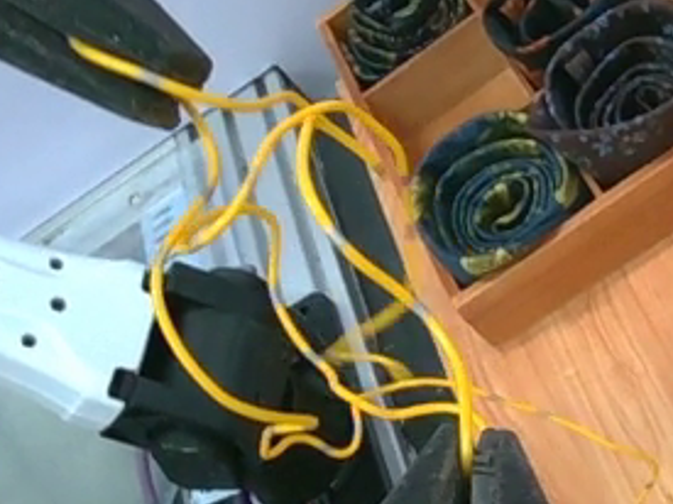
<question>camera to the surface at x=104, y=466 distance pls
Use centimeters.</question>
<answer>66.3 cm</answer>
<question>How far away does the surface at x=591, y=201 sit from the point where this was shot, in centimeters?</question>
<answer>50.8 cm</answer>
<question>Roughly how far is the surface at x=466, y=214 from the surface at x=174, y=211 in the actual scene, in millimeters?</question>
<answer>264 mm</answer>
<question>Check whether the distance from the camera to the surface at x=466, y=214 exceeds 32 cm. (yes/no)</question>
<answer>yes</answer>
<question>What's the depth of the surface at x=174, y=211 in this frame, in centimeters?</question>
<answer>74.6 cm</answer>
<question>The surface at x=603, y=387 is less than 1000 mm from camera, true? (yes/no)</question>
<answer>yes</answer>
